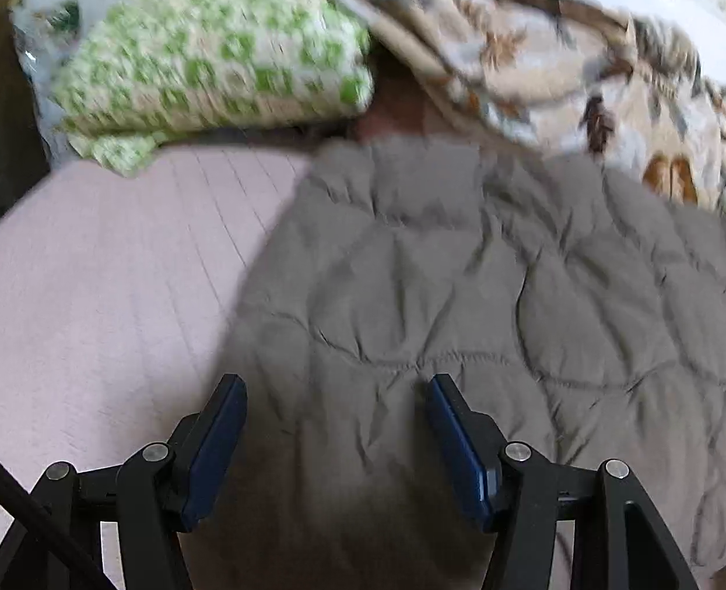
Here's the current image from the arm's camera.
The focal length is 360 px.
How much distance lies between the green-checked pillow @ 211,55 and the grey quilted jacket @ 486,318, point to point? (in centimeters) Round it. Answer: ~39 cm.
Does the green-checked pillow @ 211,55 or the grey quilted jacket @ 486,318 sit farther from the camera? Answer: The green-checked pillow.
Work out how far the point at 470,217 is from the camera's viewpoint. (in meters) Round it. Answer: ~0.20 m.
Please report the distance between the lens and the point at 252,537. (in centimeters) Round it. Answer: ~10 cm.
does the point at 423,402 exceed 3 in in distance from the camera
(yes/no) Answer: Yes.
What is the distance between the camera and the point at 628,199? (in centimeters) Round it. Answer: ~20 cm.
